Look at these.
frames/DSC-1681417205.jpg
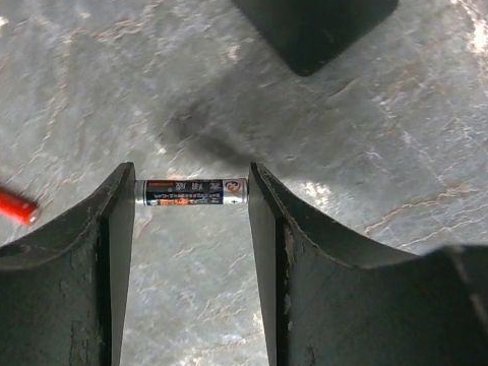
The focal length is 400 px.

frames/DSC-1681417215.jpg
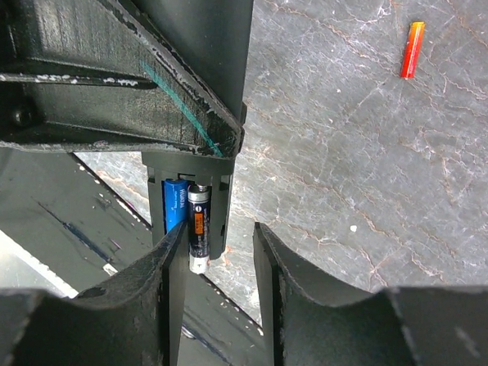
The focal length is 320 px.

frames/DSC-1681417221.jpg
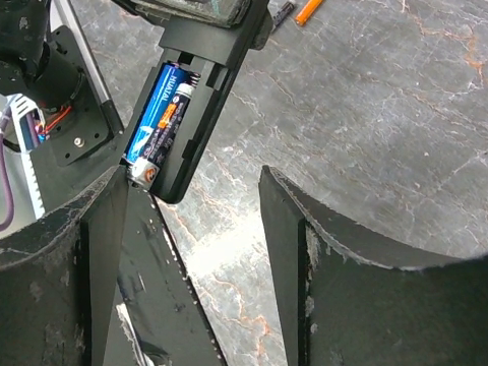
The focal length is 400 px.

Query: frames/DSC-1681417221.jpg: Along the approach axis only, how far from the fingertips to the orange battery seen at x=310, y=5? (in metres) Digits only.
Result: 0.262
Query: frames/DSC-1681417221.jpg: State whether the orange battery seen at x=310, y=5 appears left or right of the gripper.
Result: right
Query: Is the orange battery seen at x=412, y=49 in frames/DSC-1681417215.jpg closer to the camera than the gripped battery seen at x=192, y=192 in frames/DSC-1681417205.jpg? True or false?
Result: false
